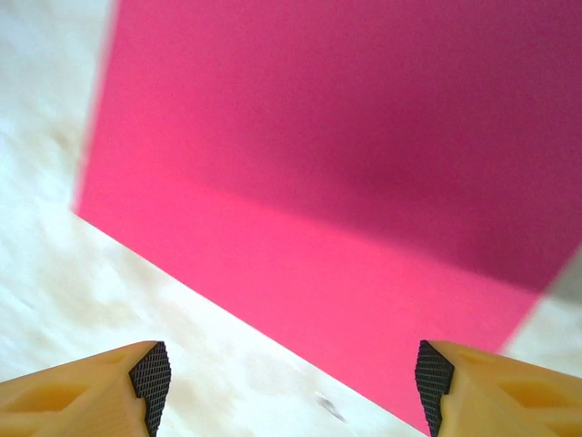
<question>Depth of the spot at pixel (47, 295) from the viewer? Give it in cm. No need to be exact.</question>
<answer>approx. 20 cm</answer>
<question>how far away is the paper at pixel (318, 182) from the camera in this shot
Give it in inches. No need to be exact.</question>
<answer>approx. 5 in</answer>
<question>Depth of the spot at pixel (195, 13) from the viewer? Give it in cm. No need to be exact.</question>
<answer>approx. 14 cm</answer>
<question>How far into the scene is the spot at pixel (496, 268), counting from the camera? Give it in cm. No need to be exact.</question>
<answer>approx. 12 cm</answer>
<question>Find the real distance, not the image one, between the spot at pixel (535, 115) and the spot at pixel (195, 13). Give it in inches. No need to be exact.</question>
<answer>approx. 5 in</answer>
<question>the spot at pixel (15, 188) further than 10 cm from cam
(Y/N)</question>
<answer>Y</answer>
